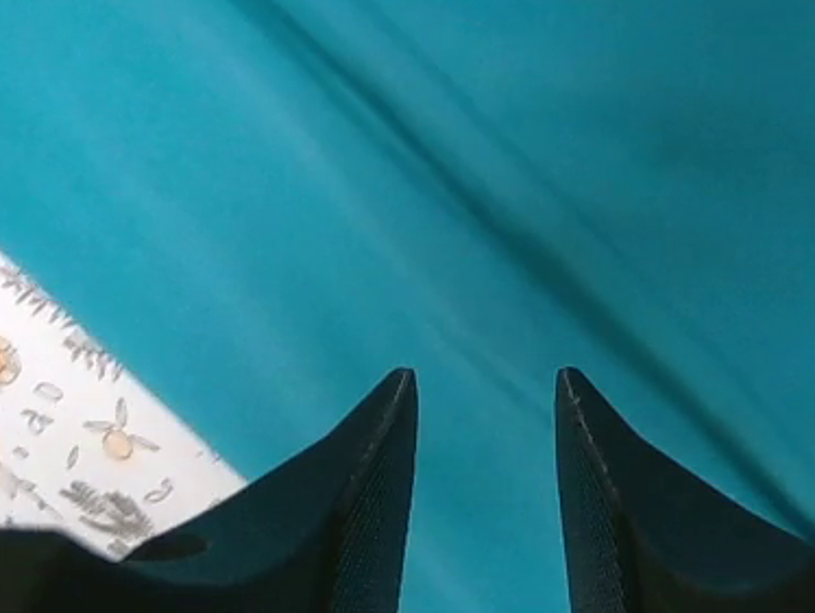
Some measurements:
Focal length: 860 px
Question: Along the line the hand is pointing, how far ahead of the fingertips does the teal cloth at (672, 70) lie? Roughly is fine. Don't use digits.
Answer: Sixty millimetres.

Question: How far does the teal cloth at (672, 70) sit to either side of the jaws? Roughly is fine. Don't use digits.
Answer: Right: thirty-seven millimetres.

